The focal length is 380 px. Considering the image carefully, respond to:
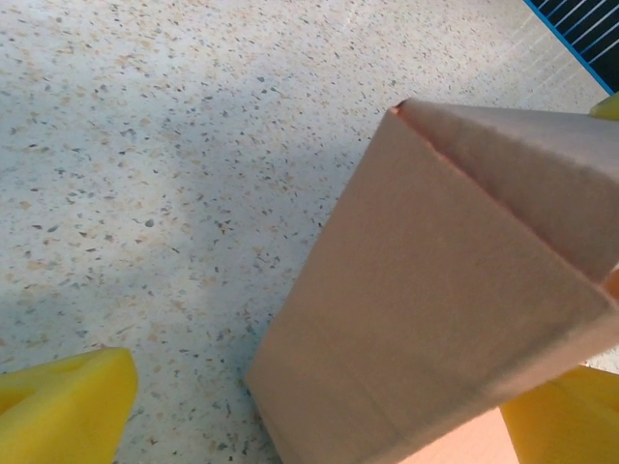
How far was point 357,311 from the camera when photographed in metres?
0.076

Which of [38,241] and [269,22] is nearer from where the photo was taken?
[38,241]

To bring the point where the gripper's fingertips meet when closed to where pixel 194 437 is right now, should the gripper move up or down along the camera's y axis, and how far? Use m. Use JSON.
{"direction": "down", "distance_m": 0.033}

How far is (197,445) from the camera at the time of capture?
0.399ft

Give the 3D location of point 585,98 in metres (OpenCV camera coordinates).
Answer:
(0.332, -0.160, 0.447)

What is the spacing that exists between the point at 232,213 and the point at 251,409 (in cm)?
7.9

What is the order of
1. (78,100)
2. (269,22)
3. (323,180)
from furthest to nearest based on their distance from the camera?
(269,22), (323,180), (78,100)

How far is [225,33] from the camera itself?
0.707 feet

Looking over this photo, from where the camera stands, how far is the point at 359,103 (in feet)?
0.793

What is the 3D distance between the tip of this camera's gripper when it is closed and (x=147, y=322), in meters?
0.069

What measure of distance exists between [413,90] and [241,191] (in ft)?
0.574

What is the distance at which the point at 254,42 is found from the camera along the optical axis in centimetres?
22.3

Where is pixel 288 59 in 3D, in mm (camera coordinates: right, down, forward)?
(-13, -106, 230)

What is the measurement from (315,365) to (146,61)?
0.167 metres

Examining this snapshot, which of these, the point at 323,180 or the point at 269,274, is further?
the point at 323,180

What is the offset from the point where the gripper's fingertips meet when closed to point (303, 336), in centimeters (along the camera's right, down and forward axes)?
(-0.3, -0.8, 0.2)

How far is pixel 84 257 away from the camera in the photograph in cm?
13.1

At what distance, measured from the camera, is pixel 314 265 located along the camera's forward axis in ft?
0.287

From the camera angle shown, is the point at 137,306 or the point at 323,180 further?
the point at 323,180

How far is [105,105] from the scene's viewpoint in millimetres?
161

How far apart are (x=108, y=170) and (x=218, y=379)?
92 mm

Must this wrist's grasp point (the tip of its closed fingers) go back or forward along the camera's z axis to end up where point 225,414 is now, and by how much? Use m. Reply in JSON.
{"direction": "forward", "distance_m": 0.036}

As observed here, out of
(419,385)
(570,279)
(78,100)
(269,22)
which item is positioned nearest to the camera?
(570,279)

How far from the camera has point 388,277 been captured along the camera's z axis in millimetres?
68

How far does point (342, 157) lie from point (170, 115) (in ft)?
0.304

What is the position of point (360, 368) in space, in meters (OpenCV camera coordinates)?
(0.011, 0.029, 0.079)
